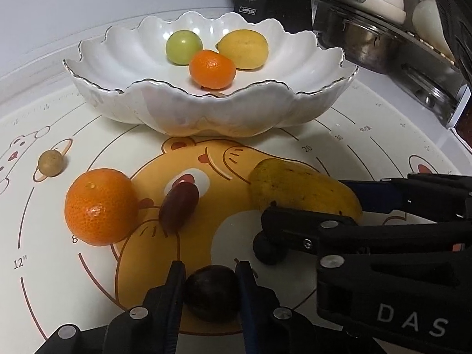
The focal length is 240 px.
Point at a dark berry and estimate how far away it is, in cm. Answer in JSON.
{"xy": [267, 249], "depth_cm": 12.9}
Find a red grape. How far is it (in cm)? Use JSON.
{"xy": [180, 204], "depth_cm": 14.0}
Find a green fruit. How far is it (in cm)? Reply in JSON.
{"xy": [183, 46], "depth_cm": 25.0}
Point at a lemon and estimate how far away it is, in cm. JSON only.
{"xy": [244, 48], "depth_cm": 23.4}
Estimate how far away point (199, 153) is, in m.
0.19
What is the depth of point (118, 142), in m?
0.20
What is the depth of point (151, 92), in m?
0.12
